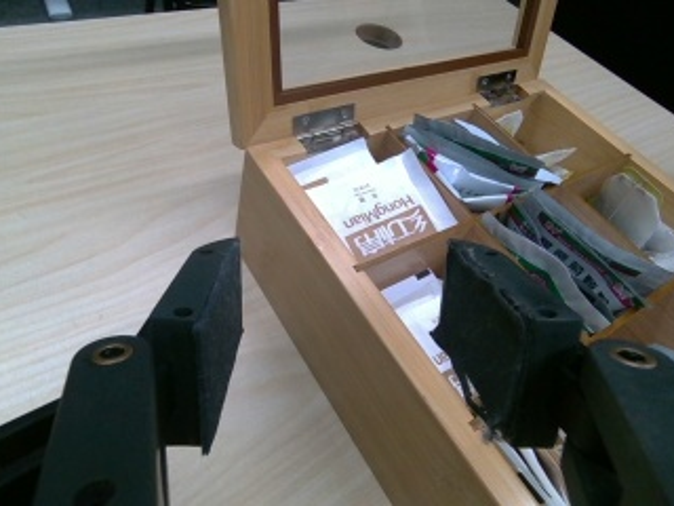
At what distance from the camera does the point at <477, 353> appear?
0.090 m
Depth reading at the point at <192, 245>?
0.260 m
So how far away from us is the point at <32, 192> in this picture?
0.255 m
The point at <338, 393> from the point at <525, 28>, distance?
0.255 m
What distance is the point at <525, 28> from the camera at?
0.299 m
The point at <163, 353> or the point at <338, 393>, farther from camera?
the point at <338, 393>
